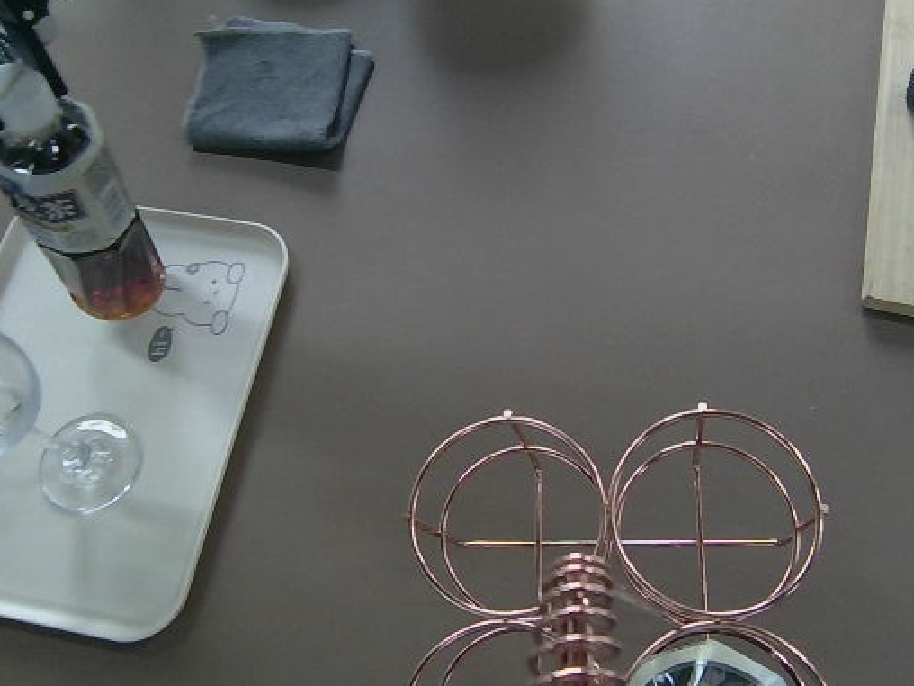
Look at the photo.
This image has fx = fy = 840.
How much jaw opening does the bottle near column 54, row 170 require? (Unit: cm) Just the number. 5.9
